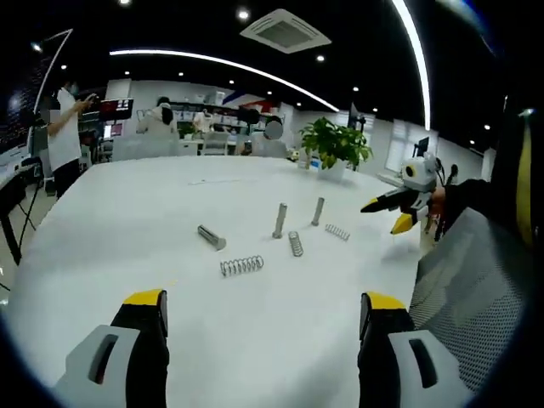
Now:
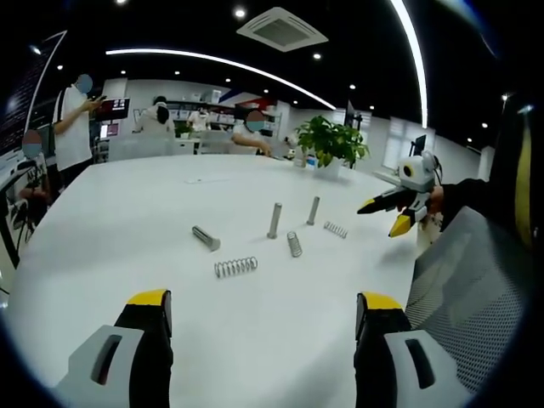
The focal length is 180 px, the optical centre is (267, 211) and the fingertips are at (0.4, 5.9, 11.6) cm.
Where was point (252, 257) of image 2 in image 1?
[257, 256]
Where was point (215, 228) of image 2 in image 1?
[220, 228]
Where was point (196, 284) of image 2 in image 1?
[201, 282]
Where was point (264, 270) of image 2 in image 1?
[270, 269]
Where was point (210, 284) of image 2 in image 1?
[215, 282]
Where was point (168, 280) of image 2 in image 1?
[171, 278]
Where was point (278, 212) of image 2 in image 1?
[283, 212]
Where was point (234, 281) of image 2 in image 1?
[239, 280]
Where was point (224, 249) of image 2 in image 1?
[230, 248]
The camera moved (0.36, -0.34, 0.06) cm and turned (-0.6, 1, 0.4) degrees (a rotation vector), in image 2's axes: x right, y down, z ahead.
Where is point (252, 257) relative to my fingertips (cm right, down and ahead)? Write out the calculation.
Same point in image 1: (257, 256)
Lens distortion: small
Corrected for the turn = (257, 256) rotated by (0.6, -1, -0.4) degrees = (254, 254)
Shift in y = 254 - 257 = -3 px, too small to triangulate
Depth by eye ~ 22.9 cm
Right of the camera ~ -2.1 cm
Down from the camera ~ 6.0 cm
Offset = (right, down, depth) - fingertips = (-2.1, 6.0, 22.9) - (0.4, 5.9, 11.6) = (-2.5, 0.1, 11.3) cm
Between the fingers? no
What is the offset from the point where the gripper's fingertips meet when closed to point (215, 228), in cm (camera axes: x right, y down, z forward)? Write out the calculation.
Same point in image 1: (220, 228)
Lens distortion: small
Corrected for the turn = (220, 228) rotated by (0.6, -1, -0.4) degrees = (217, 227)
Shift in x = 217 - 215 = 2 px, too small to triangulate
Depth by eye ~ 29.4 cm
Right of the camera ~ -8.8 cm
Down from the camera ~ 2.9 cm
Offset = (right, down, depth) - fingertips = (-8.8, 2.9, 29.4) - (0.4, 5.9, 11.6) = (-9.2, -3.0, 17.8) cm
Between the fingers? no
